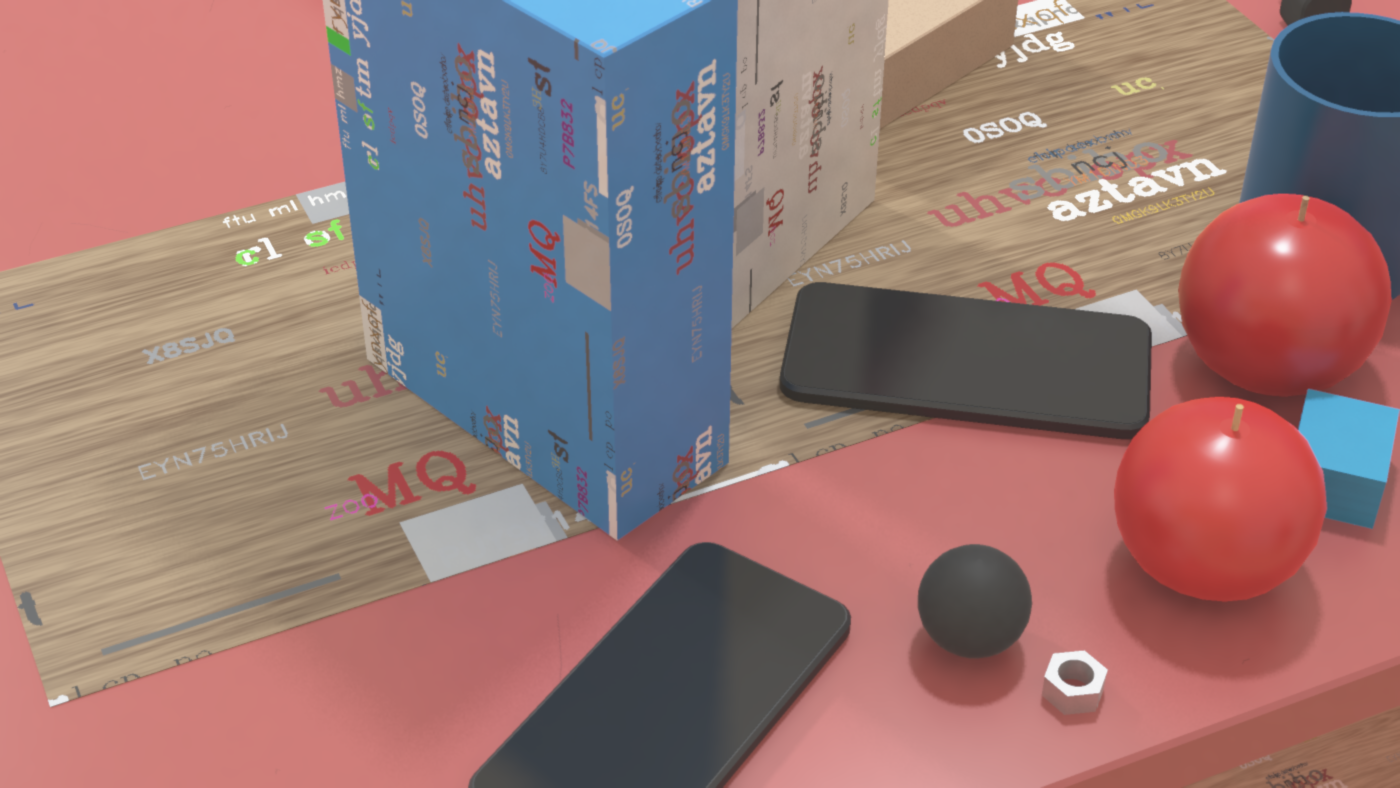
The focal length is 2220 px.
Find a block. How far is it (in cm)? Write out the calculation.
Position in the image: (1350, 452)
Opposite edges: (1328, 518), (1354, 399)
Size in pixels = √((1354 - 1328)² + (518 - 399)²) = 122 px
Physical size ≈ 4.8 cm
Distance = focal length × physical size / size in pixels = 2220 × 4.8 / 122 = 87.3 cm
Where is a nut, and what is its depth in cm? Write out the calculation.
Position in the image: (1079, 671)
Opposite edges: (1063, 713), (1084, 652)
Size in pixels = √((1084 - 1063)² + (713 - 652)²) = 65 px
Physical size ≈ 2.3 cm
Distance = focal length × physical size / size in pixels = 2220 × 2.3 / 65 = 78.6 cm
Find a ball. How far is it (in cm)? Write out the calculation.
Position in the image: (974, 601)
Opposite edges: (917, 601), (1031, 601)
Size in pixels = 1031 - 917 = 114 px
Physical size ≈ 3.9 cm
Distance = focal length × physical size / size in pixels = 2220 × 3.9 / 114 = 75.9 cm
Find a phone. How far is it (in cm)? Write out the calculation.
Position in the image: (969, 360)
Opposite edges: (787, 339), (1150, 380)
Size in pixels = √((1150 - 787)² + (380 - 339)²) = 365 px
Physical size ≈ 14.6 cm
Distance = focal length × physical size / size in pixels = 2220 × 14.6 / 365 = 88.8 cm
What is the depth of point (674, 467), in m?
0.83
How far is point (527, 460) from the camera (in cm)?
84.2
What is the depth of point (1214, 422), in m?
0.77
